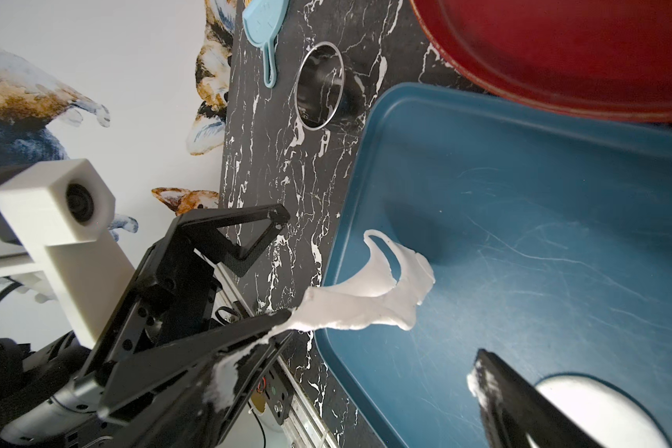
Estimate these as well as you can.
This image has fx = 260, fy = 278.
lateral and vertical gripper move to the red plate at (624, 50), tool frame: right: 133 mm, up: 99 mm
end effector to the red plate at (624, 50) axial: 88 mm
